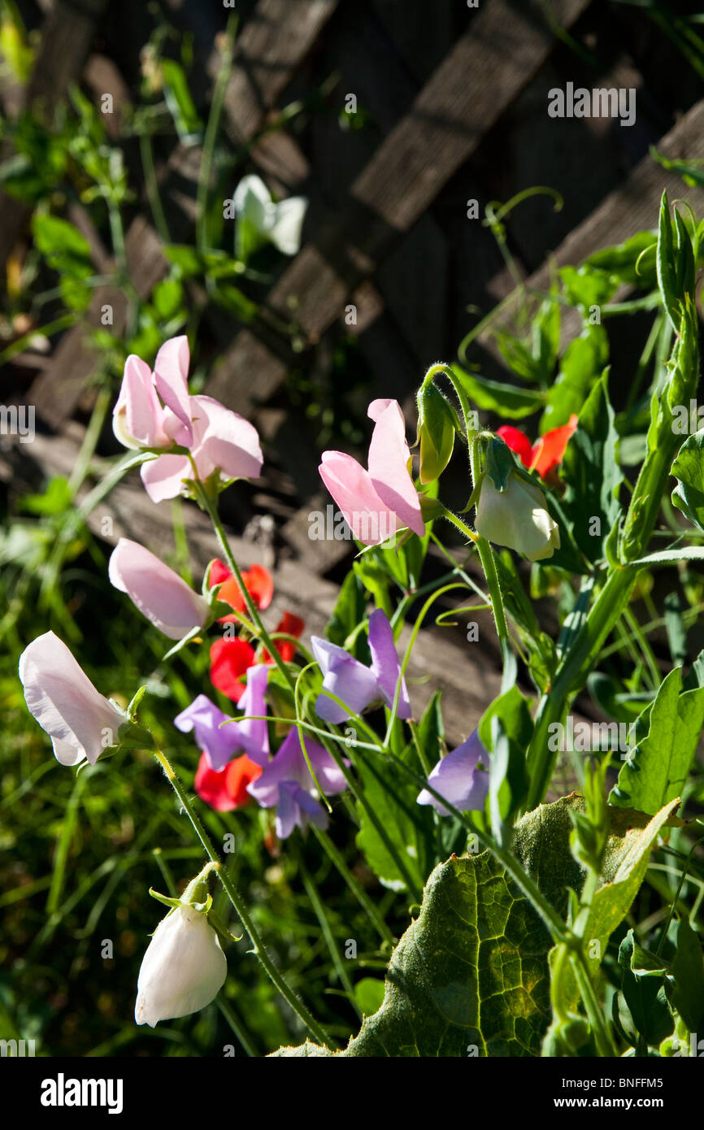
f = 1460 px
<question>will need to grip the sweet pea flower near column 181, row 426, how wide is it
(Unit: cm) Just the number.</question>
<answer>2.9</answer>
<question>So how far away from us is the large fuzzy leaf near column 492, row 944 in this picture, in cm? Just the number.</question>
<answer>34.9</answer>
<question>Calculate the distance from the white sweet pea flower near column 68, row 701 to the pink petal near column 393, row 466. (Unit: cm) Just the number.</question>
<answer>9.6</answer>
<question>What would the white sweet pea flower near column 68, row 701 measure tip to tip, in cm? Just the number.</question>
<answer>3.2</answer>
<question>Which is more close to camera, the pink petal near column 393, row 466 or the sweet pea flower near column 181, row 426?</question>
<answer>pink petal</answer>
